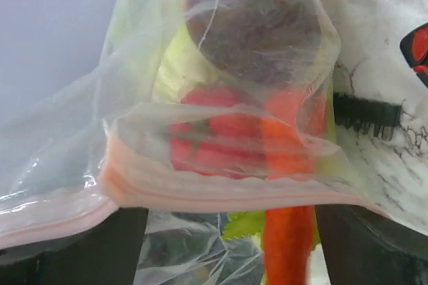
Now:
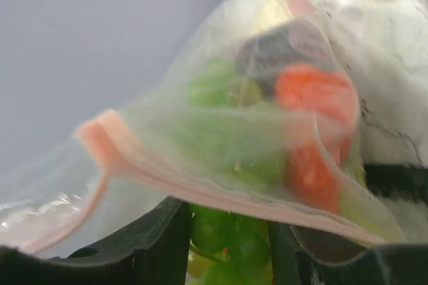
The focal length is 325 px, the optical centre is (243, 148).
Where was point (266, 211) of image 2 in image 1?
moved
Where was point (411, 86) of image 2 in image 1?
[350, 17]
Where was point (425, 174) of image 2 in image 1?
[356, 103]
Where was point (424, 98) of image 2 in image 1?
[360, 30]
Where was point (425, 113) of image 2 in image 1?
[361, 45]
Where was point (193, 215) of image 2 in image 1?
moved
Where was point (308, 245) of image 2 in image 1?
on the gripper
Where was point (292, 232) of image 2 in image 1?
on the gripper
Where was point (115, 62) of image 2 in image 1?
out of view
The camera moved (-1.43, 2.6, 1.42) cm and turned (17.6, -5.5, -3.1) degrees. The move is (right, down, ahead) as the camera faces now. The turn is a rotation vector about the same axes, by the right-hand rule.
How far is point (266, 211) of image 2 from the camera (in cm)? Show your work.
Same point in image 1: it moved, so can't triangulate
Depth ≈ 11.2 cm
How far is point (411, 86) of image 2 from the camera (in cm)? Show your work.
Same point in image 1: (350, 17)
Lens distortion: small
Corrected for the turn = (350, 17) rotated by (-17.6, 5.5, 3.1) degrees = (381, 127)
Disparity in y = 127 − 86 = 41 px
Pixels from centre = 127 − 148 = -21 px
Depth = (focal length × move down − pixels from centre × move ahead) / disparity = (325 × 2.6 − (-21) × 1.42) / 41 = (845 − (-29.82)) / 41 = 874.82 / 41 = 21.3 cm
